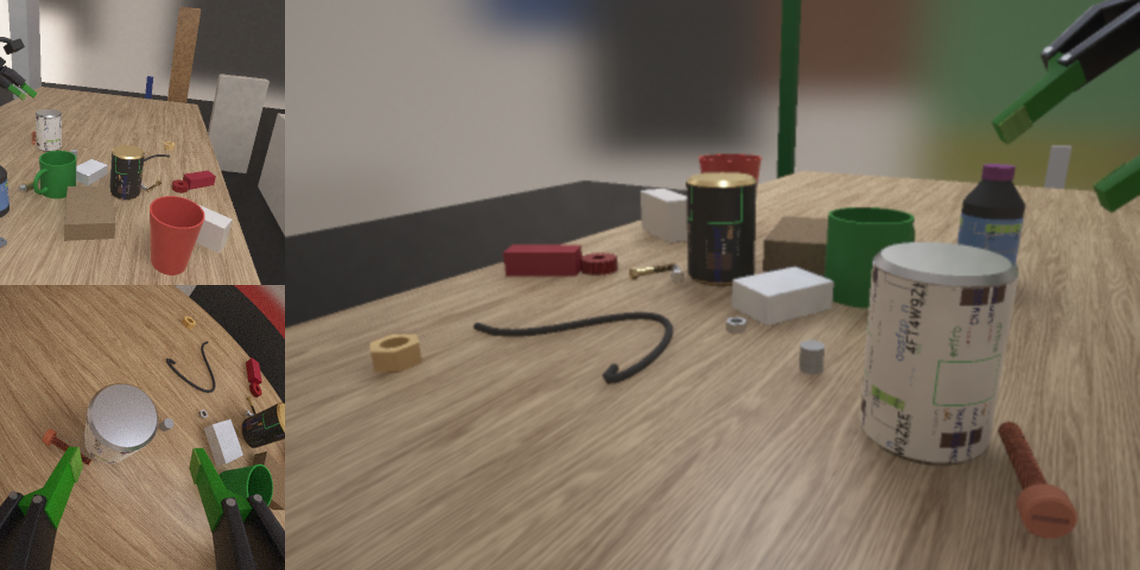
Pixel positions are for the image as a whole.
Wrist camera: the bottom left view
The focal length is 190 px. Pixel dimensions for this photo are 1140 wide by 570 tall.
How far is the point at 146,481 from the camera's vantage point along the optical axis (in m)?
0.279

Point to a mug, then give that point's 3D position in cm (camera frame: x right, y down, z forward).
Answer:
[255, 484], at (21.7, 11.0, 29.9)

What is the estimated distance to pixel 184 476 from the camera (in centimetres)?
30.3

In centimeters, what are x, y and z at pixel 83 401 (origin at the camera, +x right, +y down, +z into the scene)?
(-9.4, -4.2, 28.4)

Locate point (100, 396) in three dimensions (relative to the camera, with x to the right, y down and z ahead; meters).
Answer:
(-0.041, -0.031, 0.177)

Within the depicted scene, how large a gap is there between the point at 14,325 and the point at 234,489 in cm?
51.6

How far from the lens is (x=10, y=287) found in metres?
0.300

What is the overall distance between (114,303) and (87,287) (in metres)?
0.098

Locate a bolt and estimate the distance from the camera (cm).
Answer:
[52,439], 23.5 cm

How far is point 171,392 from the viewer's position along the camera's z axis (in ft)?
1.135

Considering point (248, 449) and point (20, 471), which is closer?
point (20, 471)

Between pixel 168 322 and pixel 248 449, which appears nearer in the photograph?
pixel 248 449

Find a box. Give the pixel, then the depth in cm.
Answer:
(223, 442), 31.7 cm

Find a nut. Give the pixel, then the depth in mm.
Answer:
(201,415), 343 mm

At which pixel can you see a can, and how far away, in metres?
[119, 422], 0.176 metres

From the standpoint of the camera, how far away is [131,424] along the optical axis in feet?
0.587

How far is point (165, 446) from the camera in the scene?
308mm

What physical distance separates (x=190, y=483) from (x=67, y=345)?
33.4cm

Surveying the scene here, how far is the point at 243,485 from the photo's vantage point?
248mm

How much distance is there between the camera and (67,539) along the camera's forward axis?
21.4cm

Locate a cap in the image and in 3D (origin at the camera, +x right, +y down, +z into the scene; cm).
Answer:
[166, 425], at (3.9, -0.4, 29.8)

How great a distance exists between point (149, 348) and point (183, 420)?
6.52 inches

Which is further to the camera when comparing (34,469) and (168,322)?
(168,322)
